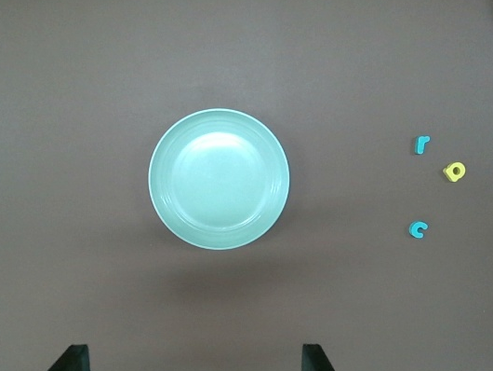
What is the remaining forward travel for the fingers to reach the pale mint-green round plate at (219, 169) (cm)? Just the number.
36.5
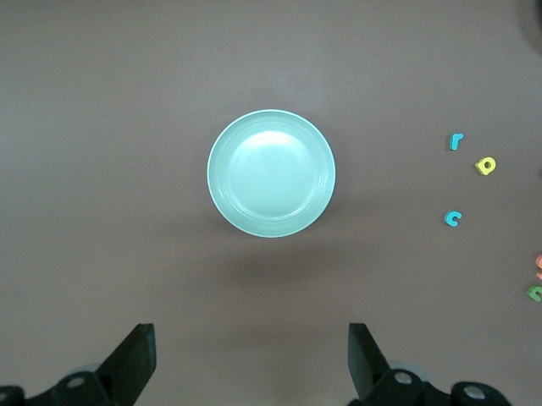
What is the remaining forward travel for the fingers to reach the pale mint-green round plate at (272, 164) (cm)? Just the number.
36.5
